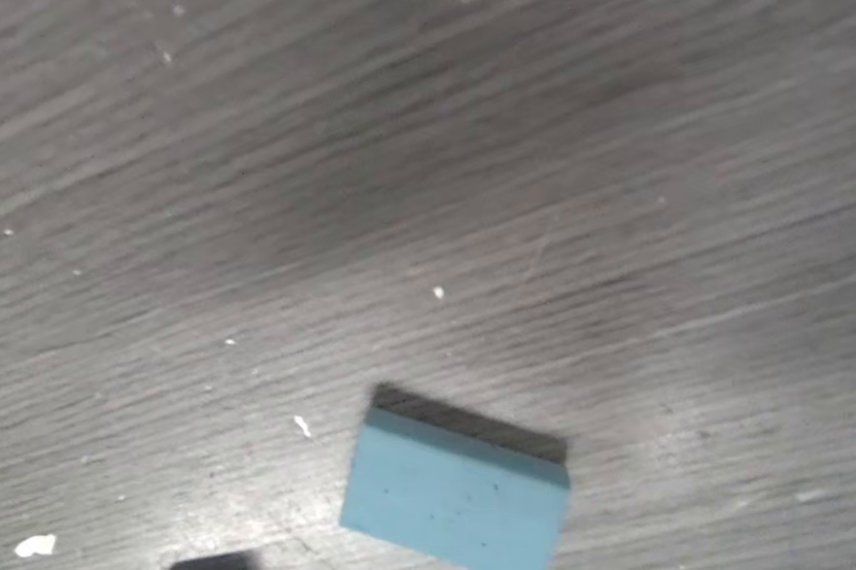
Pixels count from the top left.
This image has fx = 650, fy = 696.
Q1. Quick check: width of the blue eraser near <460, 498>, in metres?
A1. 0.025

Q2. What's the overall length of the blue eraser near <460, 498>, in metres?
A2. 0.044

